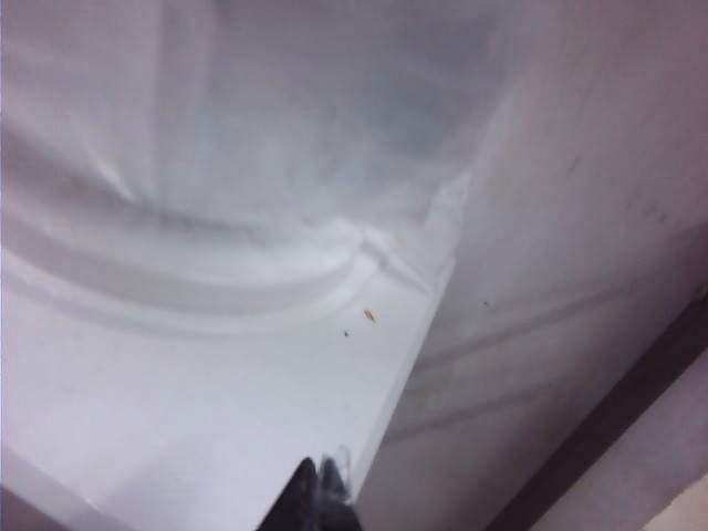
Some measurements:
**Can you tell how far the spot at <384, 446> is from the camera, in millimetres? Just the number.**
483

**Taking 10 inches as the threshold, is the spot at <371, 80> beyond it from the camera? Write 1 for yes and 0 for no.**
0

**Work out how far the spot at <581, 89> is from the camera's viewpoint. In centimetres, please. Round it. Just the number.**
32

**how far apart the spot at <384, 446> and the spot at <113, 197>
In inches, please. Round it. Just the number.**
15

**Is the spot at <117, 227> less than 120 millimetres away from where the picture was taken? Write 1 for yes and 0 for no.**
0

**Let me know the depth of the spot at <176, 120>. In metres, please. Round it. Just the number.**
0.14

